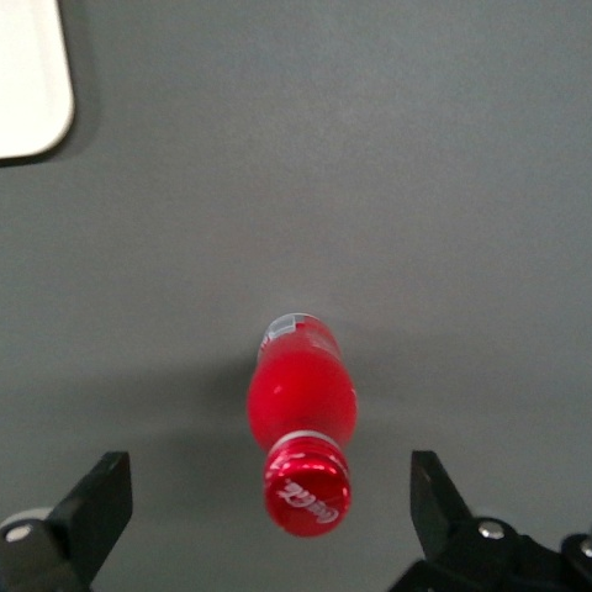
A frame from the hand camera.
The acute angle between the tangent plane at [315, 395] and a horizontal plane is 64 degrees.
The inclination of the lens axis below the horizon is 82 degrees.
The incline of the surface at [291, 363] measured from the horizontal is 78 degrees.
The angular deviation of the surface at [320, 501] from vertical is 88 degrees.
